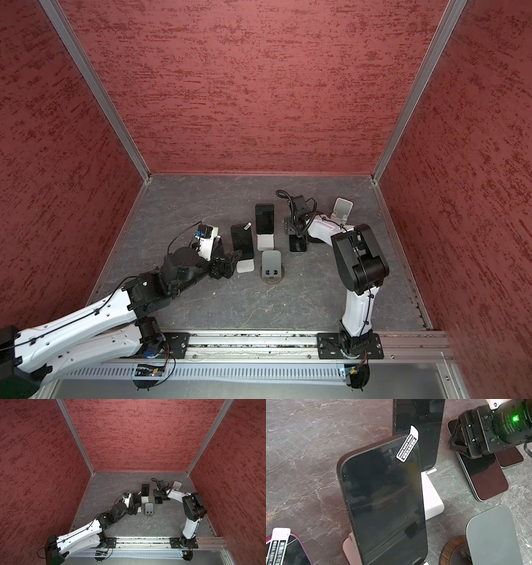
(1) Along the viewing direction, how far away is the grey phone stand at pixel (495,556)?
1: 24.9 cm 2: 3.2 cm 3: 12.6 cm 4: 6.4 cm
Solution: 1
(2) what is distance of the silver-rimmed phone at pixel (488,477) to the camera
1: 39.0 cm 2: 19.8 cm
Solution: 1
(3) Using depth, how far is the dark phone at pixel (510,458) from the silver-rimmed phone at pixel (488,477)?
1: 5.4 cm 2: 8.8 cm
Solution: 2
(4) What's the camera depth reading for the dark phone at pixel (510,458)?
1: 69.5 cm 2: 178.0 cm 3: 43.5 cm 4: 111.2 cm
Solution: 3
